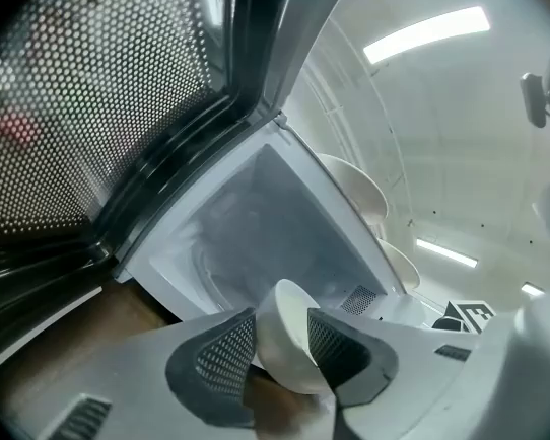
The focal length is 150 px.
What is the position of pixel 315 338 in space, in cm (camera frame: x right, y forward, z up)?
(2.7, 8.6, -8.2)

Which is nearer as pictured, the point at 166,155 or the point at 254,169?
the point at 166,155

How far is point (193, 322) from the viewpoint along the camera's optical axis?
73 mm

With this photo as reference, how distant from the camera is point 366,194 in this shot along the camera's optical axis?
15.1 centimetres

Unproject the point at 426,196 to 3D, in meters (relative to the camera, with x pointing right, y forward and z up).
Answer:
(2.952, 2.200, 0.531)

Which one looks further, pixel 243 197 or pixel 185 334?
pixel 243 197

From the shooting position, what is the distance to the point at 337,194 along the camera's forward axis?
16.6cm

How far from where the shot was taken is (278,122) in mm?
149

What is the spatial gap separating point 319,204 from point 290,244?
275 mm

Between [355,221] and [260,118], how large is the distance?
15.2cm

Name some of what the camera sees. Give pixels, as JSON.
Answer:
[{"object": "bowl", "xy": [292, 326]}]

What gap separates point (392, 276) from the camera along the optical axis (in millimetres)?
188

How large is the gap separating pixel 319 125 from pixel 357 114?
2.143 ft

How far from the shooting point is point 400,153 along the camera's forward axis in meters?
2.048

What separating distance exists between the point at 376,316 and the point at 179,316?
0.280 meters

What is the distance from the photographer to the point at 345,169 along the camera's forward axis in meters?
0.155

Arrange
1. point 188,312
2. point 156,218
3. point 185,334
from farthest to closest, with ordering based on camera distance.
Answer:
point 188,312 > point 156,218 > point 185,334

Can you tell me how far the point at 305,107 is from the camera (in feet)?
6.871
